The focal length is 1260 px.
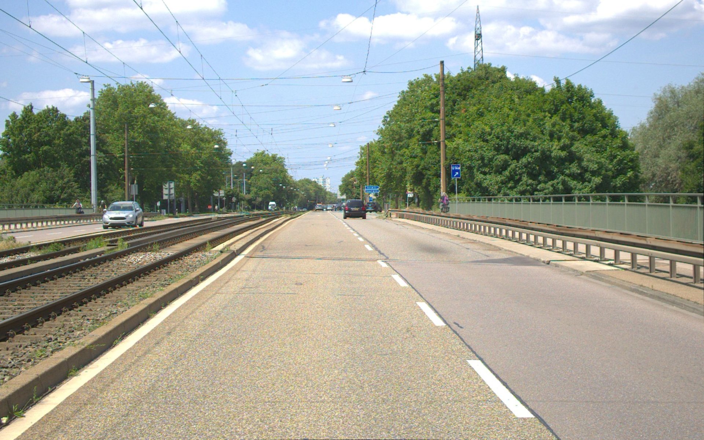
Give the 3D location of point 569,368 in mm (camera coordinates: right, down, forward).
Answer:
(1987, 1369, 11344)

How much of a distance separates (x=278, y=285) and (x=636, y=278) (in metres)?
6.30

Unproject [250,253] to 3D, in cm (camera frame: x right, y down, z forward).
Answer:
(-250, 95, 3164)

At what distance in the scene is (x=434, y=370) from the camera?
11.1 m

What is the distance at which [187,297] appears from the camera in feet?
60.2

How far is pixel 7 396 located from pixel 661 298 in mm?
12474

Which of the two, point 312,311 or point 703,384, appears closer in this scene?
point 703,384

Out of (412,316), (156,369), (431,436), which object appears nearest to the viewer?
(431,436)

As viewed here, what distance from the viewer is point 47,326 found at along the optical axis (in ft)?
45.6

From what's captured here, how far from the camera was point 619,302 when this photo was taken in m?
18.3

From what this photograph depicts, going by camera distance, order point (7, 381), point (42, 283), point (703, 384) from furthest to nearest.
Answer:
point (42, 283)
point (703, 384)
point (7, 381)

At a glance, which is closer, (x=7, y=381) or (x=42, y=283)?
(x=7, y=381)

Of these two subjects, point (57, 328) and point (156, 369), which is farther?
point (57, 328)

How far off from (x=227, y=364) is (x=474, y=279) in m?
11.7

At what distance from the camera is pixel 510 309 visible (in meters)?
16.9

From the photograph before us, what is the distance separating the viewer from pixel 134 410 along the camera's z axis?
9.01 meters

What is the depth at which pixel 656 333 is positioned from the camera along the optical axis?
47.7 ft

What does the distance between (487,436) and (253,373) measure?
10.8 feet

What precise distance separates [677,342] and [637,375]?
2950 mm

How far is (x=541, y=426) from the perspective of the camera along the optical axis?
8.42 meters

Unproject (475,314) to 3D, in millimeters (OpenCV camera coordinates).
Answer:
(1631, 1264, 16240)

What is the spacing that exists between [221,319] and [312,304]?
2.16 m

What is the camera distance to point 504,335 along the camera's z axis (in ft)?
45.8
